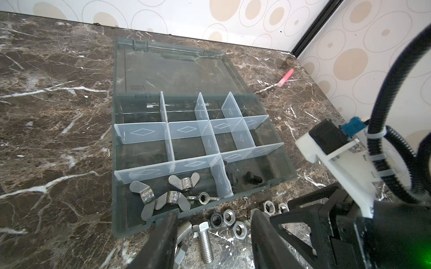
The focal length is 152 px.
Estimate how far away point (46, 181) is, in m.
0.205
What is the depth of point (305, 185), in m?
0.343
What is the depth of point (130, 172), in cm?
19.6
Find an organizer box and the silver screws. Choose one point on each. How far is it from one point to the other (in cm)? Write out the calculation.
Organizer box: pixel (287, 167), depth ≈ 29.8 cm
Silver screws: pixel (205, 242), depth ≈ 21.5 cm
Offset in the image plane ≈ 17.9 cm
Depth offset = 29.8 - 21.5 = 8.3 cm
Total distance = √(offset in the image plane² + depth offset²) = √(17.9² + 8.3²) = 19.7 cm
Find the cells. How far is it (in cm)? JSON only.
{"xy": [186, 149], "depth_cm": 29.0}
